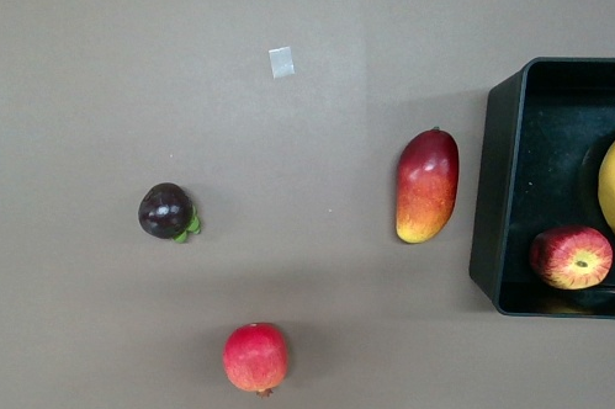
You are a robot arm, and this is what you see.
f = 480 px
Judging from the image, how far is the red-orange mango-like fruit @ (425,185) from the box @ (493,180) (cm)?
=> 7.0 centimeters.
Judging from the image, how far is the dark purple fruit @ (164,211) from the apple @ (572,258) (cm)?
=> 42.6 centimeters.
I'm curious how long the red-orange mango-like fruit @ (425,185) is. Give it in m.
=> 0.118 meters.
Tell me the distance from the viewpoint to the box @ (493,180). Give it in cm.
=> 48.8 centimeters.
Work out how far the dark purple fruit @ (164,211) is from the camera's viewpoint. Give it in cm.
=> 51.3 centimeters.
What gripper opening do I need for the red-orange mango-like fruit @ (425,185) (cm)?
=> 6.2 centimeters.
